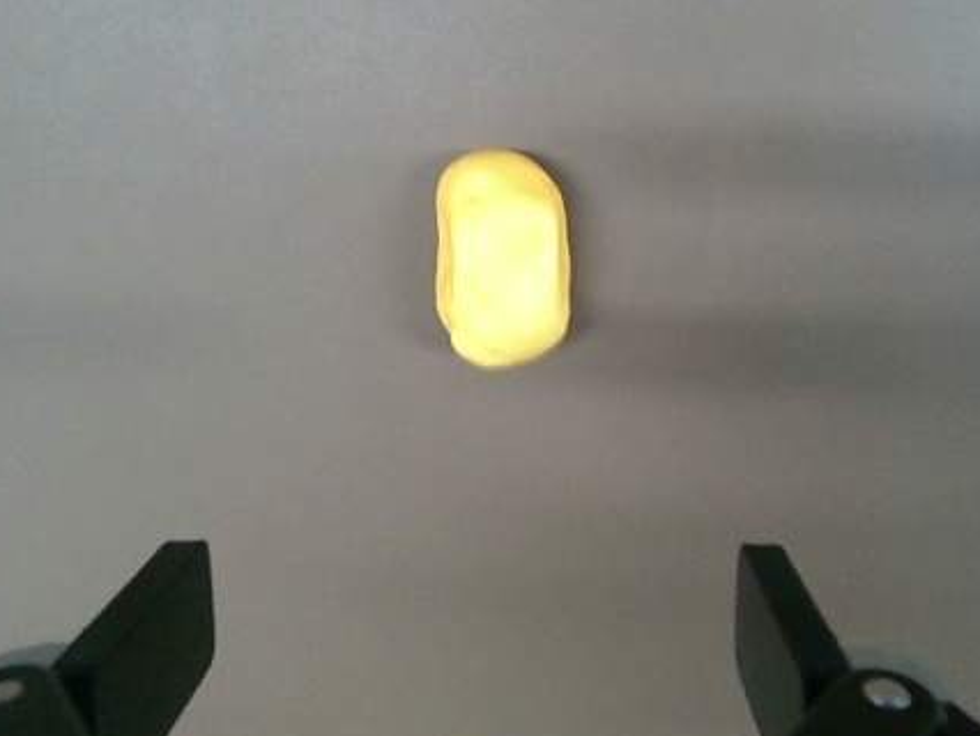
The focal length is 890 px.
- Give the along-axis distance from the fingertip plane to the pale yellow potato at [502, 210].
- Estimated 183 millimeters.
- Are you pointing at the pale yellow potato at [502, 210] closely enough that the miss is under 45 millimeters? Yes or no?
- No
